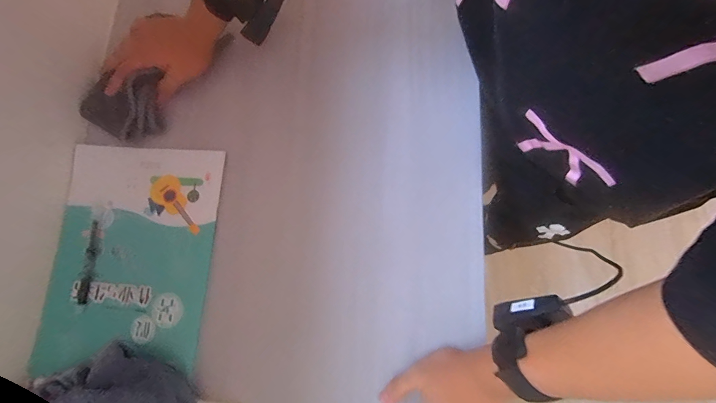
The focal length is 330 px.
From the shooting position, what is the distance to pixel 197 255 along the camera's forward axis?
41.9 centimetres

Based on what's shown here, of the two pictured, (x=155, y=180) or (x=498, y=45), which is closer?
(x=498, y=45)

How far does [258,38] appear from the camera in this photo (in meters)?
0.452

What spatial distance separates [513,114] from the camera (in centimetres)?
38.3

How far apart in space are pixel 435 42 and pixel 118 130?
1.468 feet

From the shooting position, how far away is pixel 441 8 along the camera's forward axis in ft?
1.516

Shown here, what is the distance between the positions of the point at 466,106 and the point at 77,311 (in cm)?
55.6

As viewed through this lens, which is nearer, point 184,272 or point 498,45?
point 498,45

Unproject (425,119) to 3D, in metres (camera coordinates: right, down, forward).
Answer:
(0.093, -0.112, 0.456)

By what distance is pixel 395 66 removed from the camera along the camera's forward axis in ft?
1.554

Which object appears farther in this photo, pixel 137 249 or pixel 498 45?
pixel 137 249

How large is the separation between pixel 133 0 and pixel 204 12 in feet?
0.646

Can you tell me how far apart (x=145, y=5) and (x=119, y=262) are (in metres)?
0.415

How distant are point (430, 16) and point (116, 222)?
1.666 ft

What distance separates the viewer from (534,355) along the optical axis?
0.269 metres

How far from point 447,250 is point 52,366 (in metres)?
0.486

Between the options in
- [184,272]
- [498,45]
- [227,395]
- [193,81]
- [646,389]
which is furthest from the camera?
[193,81]

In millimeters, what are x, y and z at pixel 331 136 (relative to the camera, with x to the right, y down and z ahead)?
(-37, -92, 468)

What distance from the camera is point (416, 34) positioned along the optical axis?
1.544 ft

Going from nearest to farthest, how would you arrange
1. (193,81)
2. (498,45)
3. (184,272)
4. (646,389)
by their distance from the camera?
(646,389) → (498,45) → (184,272) → (193,81)

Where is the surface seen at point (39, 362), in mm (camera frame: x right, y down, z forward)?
(-378, 190, 394)

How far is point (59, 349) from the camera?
0.396 meters

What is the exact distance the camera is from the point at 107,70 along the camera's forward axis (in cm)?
45.0
